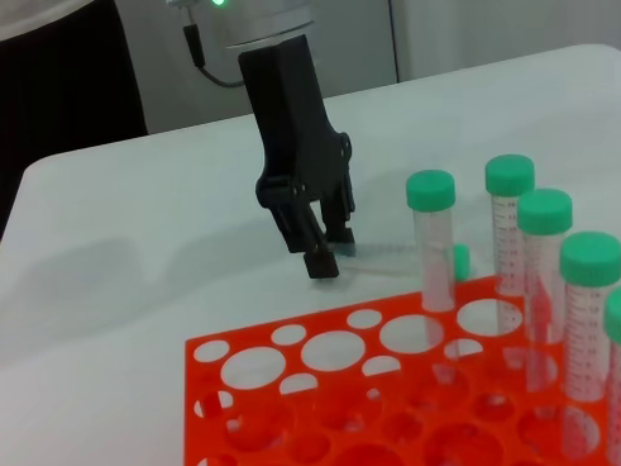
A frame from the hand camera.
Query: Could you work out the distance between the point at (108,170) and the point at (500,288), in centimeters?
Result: 44.4 cm.
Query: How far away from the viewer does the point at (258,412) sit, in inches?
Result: 13.8 in.
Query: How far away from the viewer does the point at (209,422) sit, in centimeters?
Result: 34.7 cm.
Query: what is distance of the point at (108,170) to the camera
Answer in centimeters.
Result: 71.1 cm.
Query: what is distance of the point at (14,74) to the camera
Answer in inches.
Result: 45.9 in.
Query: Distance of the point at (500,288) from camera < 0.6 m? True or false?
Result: True.
